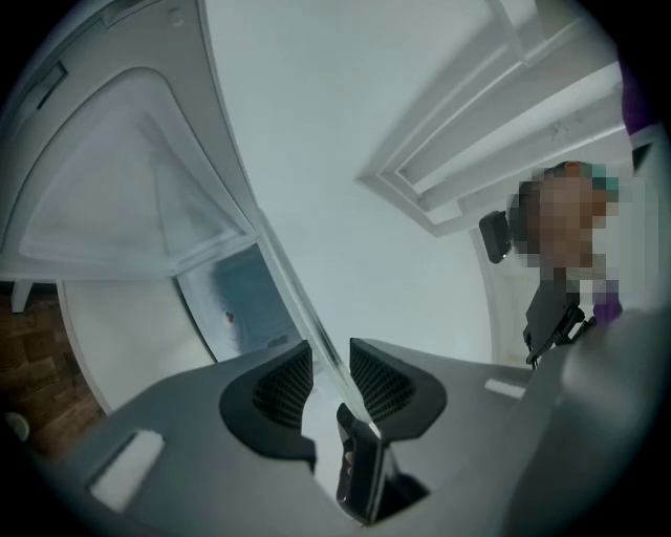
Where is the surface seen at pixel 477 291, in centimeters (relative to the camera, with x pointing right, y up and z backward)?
(132.7, -21.9, -116.8)

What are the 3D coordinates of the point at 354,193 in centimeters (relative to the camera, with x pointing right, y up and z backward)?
(11.8, 42.5, -85.5)

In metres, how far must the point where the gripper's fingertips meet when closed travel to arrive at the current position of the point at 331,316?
0.656

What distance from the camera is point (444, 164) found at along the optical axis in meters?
0.743

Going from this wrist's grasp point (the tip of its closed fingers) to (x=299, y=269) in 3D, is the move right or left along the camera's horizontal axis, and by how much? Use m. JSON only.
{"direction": "left", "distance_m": 0.169}

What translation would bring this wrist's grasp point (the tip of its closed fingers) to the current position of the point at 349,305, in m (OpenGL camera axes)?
(0.068, -0.137, -0.663)

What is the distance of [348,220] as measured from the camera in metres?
0.823

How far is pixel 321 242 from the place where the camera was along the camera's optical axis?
0.764 metres

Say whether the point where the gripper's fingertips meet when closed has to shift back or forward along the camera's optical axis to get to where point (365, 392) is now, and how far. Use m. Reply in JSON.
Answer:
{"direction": "back", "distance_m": 0.028}

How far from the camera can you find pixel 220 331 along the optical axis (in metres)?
0.337

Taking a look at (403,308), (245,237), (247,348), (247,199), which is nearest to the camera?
(247,199)

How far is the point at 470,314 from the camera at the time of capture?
43.28 inches

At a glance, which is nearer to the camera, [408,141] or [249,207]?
[249,207]

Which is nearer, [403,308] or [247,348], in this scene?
[247,348]

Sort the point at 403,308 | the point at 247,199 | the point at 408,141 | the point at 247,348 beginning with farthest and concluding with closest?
the point at 403,308, the point at 408,141, the point at 247,348, the point at 247,199

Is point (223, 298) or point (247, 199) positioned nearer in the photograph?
point (247, 199)

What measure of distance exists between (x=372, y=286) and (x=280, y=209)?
0.612m

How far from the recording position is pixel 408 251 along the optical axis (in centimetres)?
92.7

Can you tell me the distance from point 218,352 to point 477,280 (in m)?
1.835

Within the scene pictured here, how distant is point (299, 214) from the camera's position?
0.746 meters

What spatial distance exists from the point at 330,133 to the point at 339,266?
22.12 inches

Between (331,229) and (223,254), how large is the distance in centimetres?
56.5

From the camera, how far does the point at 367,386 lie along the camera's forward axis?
0.266 ft

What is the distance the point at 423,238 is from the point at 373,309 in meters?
0.600

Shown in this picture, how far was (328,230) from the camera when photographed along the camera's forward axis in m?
0.783

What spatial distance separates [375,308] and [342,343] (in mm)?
251

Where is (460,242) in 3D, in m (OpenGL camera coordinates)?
(1.079, 0.211, -1.137)
